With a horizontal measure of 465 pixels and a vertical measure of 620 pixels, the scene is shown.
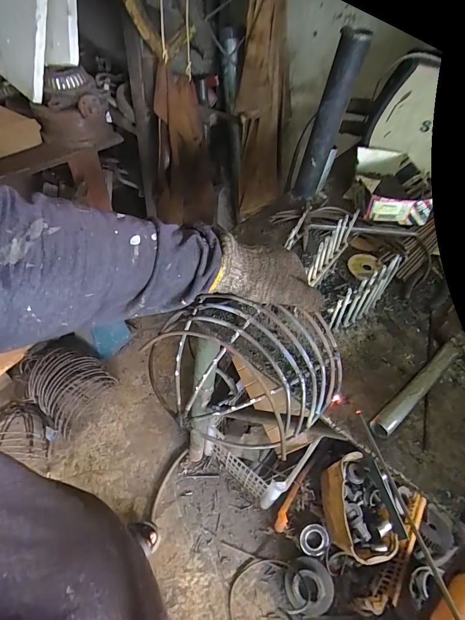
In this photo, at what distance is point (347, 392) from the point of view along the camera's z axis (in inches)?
17.75

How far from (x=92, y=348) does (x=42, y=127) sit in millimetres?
796

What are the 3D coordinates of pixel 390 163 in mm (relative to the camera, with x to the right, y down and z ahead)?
(381, -353, 810)

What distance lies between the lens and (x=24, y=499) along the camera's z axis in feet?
0.745

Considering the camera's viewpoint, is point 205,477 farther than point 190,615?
Yes

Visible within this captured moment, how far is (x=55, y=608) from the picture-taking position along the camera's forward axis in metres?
0.192

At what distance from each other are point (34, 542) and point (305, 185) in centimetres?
70.3

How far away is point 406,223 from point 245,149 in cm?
76.5

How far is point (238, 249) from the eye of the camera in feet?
1.229

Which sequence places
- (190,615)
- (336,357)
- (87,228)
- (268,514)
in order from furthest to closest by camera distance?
(268,514), (190,615), (336,357), (87,228)

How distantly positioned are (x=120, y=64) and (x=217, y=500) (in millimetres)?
1547

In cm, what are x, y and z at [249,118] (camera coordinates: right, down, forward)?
(5.6, -62.1, 108.8)

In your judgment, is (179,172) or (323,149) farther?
(179,172)

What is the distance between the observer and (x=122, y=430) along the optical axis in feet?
4.148

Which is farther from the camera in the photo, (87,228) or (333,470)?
(333,470)

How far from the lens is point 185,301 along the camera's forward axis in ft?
1.198

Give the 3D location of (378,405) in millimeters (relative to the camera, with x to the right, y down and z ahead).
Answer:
(194, 128, 447)

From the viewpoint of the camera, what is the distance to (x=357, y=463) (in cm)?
107.3

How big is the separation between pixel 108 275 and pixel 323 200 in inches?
23.72

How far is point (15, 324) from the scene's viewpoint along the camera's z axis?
0.956 feet

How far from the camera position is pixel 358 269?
0.616 metres

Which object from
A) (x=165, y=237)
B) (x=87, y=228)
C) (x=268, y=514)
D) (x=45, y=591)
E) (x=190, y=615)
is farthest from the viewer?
(x=268, y=514)

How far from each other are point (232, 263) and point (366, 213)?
446mm
